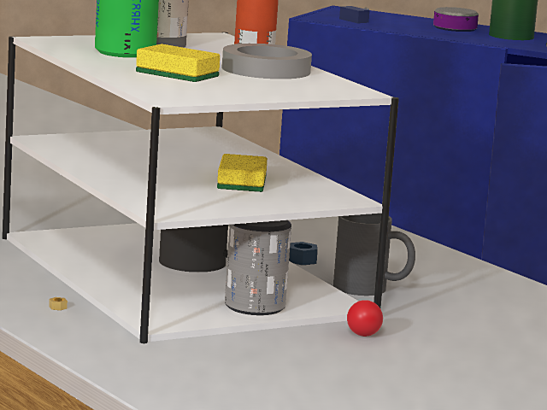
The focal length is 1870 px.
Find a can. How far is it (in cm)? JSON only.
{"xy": [257, 267], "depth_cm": 221.8}
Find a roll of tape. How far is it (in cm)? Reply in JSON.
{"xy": [267, 61], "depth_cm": 227.7}
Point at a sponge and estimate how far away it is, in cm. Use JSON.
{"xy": [178, 62], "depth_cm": 223.3}
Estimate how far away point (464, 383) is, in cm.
207.6
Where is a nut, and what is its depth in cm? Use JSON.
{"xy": [302, 253], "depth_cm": 248.1}
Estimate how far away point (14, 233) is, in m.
2.510
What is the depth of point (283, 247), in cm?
222.6
